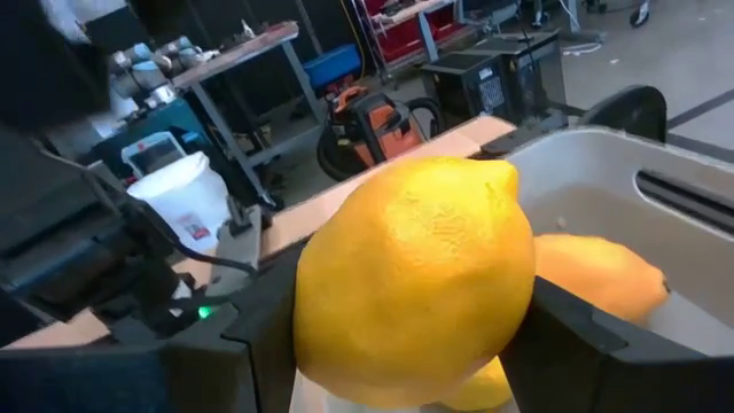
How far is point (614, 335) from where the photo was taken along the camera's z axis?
65 millimetres

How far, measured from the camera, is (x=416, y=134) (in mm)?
1850

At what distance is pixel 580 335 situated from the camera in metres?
0.066

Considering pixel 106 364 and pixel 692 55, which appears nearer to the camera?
pixel 106 364

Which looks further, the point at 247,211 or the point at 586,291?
the point at 247,211

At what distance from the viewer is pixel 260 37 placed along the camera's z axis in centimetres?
206.8

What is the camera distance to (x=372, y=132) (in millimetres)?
1737

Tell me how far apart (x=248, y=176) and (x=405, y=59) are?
1.901 m

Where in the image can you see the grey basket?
(596, 189)

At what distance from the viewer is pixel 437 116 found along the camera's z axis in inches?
78.44

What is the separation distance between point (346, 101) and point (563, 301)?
1862 mm

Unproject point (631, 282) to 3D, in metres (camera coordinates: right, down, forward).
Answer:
(0.117, 0.033, 0.165)

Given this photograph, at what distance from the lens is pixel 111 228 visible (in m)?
0.234

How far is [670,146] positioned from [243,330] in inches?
77.80

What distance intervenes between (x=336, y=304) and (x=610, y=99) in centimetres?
30.6

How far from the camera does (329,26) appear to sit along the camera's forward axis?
133.66 inches

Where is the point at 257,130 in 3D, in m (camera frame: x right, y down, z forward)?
(-0.777, -0.549, 2.584)

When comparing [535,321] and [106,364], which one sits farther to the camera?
[535,321]

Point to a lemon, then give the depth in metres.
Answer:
(413,281), 0.068 metres
